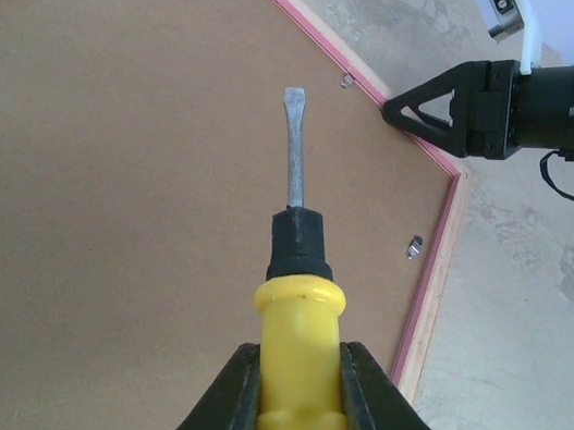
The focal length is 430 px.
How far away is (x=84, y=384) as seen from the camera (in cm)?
18.2

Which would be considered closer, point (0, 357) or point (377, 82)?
point (0, 357)

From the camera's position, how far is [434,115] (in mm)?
390

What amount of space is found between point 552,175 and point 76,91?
1.736ft

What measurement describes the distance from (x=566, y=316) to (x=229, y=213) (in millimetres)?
370

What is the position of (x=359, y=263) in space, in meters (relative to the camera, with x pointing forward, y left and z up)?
(0.291, -0.050, -0.034)

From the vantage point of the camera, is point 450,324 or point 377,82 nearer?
point 450,324

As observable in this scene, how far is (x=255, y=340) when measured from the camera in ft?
0.752

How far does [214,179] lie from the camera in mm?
253

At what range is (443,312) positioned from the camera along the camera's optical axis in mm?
322

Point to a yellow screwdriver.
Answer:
(295, 281)

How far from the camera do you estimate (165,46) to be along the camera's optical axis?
273 millimetres

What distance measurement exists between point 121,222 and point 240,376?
0.162 m

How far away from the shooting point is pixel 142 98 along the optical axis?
249mm

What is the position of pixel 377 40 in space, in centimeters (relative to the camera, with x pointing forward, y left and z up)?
(41.5, -8.9, 17.1)

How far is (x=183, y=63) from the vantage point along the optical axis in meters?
0.274

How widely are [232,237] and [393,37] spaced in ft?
1.004

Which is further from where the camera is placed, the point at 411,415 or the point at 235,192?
the point at 235,192
